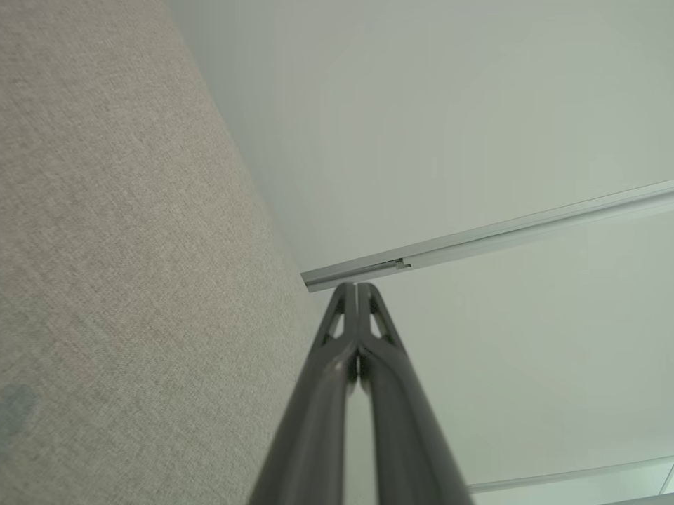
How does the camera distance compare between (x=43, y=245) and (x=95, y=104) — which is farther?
(x=95, y=104)

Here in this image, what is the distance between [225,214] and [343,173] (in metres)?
0.418

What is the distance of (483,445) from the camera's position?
107.9 centimetres

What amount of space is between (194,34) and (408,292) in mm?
671

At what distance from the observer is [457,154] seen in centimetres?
66.4

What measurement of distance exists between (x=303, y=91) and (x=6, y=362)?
0.608m

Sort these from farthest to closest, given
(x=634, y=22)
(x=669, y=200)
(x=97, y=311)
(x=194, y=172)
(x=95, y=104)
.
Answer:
(x=669, y=200) → (x=634, y=22) → (x=194, y=172) → (x=95, y=104) → (x=97, y=311)

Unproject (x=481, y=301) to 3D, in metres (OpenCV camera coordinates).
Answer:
(0.367, 0.124, 0.835)

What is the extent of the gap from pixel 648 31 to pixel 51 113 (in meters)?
0.814

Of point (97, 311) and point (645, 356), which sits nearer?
point (97, 311)

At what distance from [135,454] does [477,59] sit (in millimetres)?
691

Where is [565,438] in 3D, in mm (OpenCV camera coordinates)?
(765, 623, 1047)

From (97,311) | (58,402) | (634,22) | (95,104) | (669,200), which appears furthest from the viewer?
(669,200)

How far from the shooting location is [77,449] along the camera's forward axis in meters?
0.146

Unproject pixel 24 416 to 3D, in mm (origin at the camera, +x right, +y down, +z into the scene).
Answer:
(-120, 63, 132)

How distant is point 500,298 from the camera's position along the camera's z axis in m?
0.824

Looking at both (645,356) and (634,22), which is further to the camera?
(645,356)

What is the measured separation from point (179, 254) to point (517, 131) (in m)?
0.639

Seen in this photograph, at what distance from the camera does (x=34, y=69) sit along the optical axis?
0.179 m

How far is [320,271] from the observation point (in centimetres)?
81.9

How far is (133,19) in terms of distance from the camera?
0.279m

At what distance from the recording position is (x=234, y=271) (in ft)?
0.989

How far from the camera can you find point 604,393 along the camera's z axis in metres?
0.951
